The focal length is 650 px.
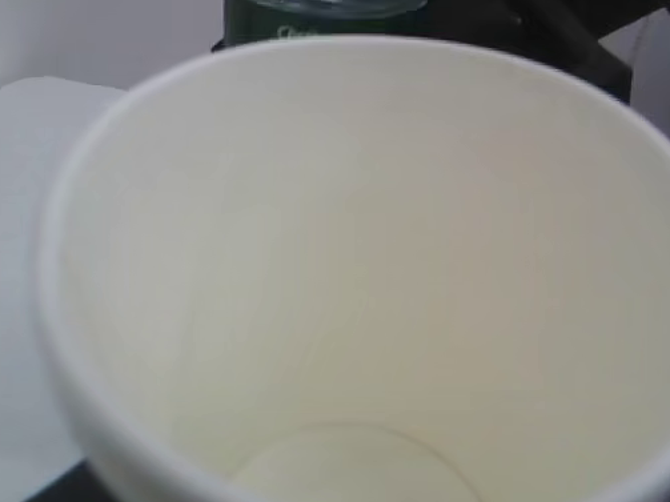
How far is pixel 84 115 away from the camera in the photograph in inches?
23.17

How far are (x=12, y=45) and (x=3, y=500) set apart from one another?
1.617 feet

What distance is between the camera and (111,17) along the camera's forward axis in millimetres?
690

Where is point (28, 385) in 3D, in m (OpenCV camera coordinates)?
(-0.145, 0.064, 0.315)

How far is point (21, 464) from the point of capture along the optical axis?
0.908 ft

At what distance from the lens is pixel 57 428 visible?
0.296 m

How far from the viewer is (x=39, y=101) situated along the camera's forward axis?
600mm

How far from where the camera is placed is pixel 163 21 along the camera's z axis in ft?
2.366

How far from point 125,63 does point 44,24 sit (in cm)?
9.6

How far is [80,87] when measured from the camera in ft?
2.101

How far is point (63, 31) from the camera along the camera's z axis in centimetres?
66.3

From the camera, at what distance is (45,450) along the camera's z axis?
284 millimetres

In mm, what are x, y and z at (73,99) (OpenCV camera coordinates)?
(-242, -141, 617)

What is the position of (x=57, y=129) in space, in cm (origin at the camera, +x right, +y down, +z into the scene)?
(-23.2, -10.2, 55.6)
